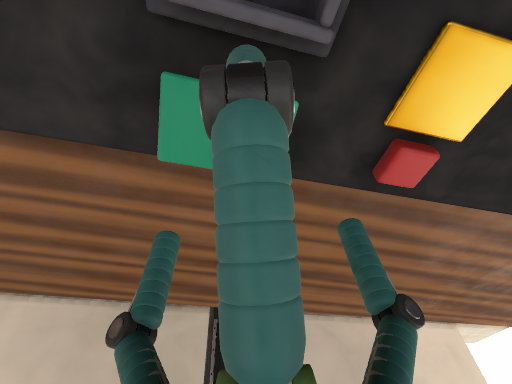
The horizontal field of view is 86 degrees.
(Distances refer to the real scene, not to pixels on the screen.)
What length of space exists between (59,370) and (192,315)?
0.86 meters

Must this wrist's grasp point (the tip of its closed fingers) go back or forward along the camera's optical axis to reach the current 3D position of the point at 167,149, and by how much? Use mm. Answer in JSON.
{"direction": "forward", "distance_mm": 70}

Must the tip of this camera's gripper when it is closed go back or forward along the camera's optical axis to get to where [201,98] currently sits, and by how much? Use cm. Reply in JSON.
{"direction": "back", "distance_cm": 8.7}

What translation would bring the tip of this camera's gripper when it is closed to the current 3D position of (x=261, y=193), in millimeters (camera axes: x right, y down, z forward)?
(1, 1, -92)

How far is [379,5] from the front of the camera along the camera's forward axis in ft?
0.58

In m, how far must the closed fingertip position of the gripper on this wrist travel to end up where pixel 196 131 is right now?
0.09

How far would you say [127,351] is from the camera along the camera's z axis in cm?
10.1

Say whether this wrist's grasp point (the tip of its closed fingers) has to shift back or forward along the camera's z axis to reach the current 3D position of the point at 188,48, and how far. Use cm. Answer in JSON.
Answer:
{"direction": "forward", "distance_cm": 5.6}

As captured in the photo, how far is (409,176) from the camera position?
254 millimetres

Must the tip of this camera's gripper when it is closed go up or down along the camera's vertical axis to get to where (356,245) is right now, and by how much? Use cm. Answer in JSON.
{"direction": "down", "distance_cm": 2.7}

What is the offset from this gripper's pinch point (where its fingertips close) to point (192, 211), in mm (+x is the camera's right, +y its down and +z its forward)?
(-76, 24, 195)

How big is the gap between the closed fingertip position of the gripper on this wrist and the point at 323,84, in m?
0.12

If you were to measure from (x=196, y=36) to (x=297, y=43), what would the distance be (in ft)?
0.22

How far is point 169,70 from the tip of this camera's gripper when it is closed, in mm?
126

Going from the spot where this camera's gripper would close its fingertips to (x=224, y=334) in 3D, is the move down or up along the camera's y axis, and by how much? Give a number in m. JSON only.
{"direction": "down", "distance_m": 0.022}

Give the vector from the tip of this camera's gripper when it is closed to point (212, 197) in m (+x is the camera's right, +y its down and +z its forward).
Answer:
(-0.050, 0.007, 0.181)

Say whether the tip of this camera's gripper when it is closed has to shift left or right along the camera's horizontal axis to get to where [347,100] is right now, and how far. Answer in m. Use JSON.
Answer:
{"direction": "right", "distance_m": 0.074}

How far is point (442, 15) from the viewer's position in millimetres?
181

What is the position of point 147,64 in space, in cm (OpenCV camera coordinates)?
(-7.8, -9.1, 19.5)

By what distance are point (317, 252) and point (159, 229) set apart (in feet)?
0.73
